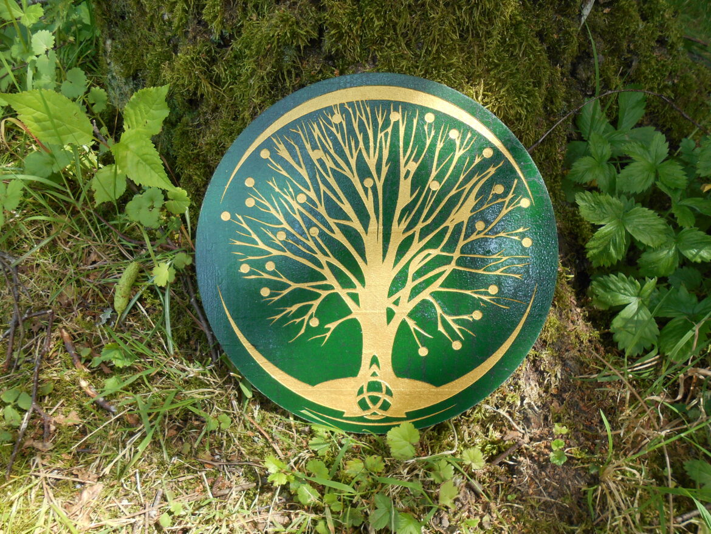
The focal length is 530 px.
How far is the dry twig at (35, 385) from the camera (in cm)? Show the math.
Opposite edges: (53, 312), (7, 480)
True size ≈ 14.4 cm
Apparent size = √((53 − 7)² + (480 − 312)²) = 174 px
Depth = focal length × true size ÷ apparent size = 530 × 14.4 ÷ 174 = 43.9 cm
